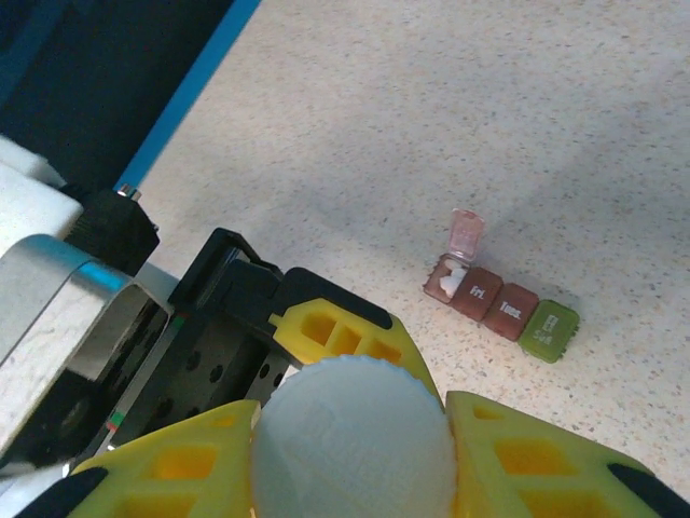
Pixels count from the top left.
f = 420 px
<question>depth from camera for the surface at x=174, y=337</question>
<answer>14.1 centimeters</answer>
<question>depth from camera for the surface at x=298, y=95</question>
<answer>52.9 centimeters</answer>
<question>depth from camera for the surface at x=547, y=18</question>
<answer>40.1 centimeters</answer>
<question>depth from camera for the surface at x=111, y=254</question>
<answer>9.7 centimeters</answer>
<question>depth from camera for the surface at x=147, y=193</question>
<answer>61.5 centimeters</answer>
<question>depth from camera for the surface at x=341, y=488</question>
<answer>7.6 centimeters</answer>
